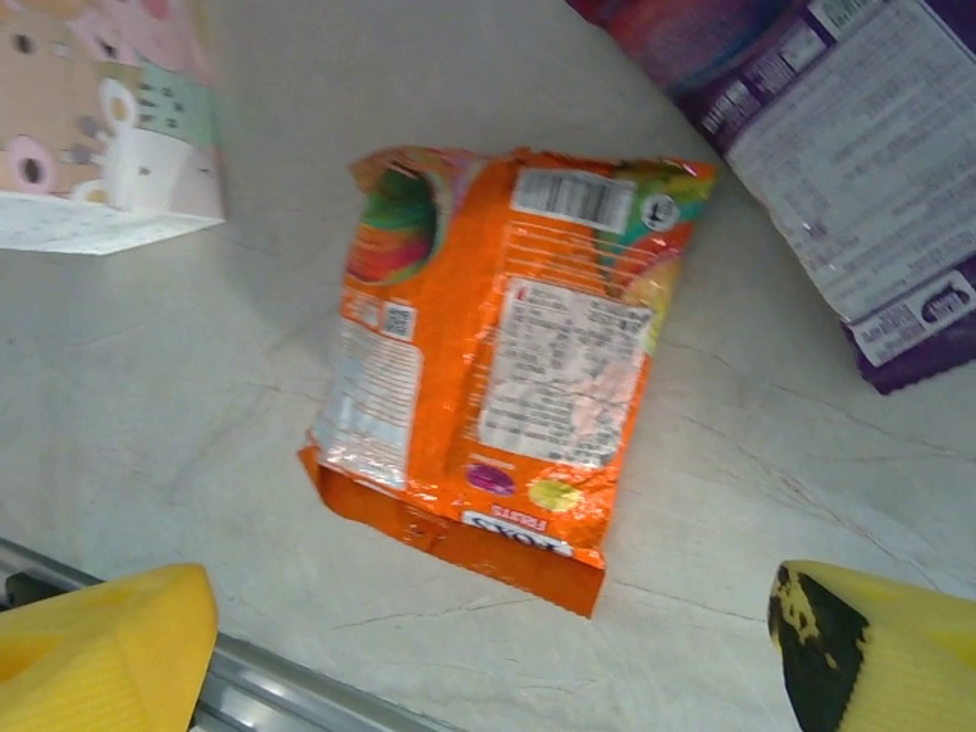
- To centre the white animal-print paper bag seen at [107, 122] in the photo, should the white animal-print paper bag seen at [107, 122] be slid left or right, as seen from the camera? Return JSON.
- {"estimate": "right"}
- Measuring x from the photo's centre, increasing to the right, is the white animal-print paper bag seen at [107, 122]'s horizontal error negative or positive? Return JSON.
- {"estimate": "negative"}
